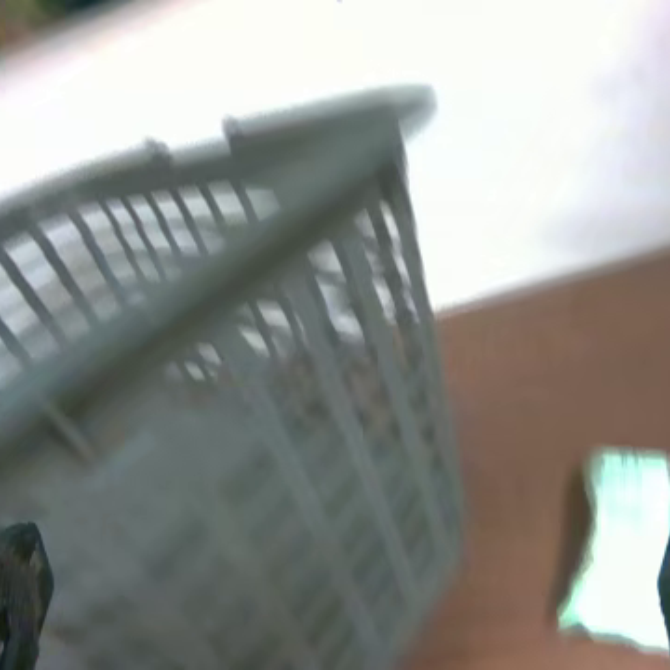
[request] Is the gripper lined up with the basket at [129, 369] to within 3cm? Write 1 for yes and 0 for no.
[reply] 0
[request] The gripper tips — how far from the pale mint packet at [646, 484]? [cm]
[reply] Estimated at 31.3cm.
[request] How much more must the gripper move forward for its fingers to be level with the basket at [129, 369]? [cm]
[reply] Roughly 7.7cm ahead of the tips.
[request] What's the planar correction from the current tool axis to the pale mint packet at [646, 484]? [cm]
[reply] Go 16.8cm right and 15.6cm down.
